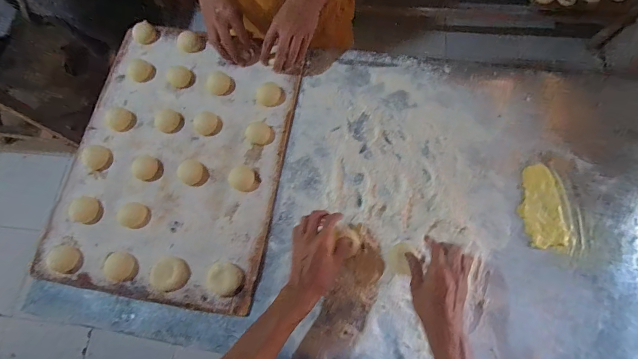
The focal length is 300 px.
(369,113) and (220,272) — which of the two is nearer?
(220,272)

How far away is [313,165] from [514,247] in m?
0.385

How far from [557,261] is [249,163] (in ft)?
1.873

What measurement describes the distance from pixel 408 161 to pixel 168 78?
52.9 centimetres

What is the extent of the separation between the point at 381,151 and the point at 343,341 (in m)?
0.343

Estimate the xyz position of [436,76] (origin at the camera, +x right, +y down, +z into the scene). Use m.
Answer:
(0.249, -0.217, 0.637)

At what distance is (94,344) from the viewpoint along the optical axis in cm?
140.7

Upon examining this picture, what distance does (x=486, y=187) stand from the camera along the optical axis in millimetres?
562

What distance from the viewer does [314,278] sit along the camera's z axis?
44.7 centimetres

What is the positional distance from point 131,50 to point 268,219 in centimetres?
47.6

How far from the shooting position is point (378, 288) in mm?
519

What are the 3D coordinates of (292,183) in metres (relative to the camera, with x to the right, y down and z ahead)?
(-0.051, 0.008, 0.579)

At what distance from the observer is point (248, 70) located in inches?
25.50

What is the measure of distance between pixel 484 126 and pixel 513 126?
0.055 m

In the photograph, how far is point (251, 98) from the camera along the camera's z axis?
629mm

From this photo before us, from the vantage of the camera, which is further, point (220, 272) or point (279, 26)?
point (279, 26)

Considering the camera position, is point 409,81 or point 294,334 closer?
point 294,334

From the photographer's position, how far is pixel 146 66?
2.119ft

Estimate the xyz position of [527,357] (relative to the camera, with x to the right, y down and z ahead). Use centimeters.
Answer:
(32.7, 28.0, 47.4)

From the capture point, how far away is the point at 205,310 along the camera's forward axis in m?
0.516

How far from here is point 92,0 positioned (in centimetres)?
96.6
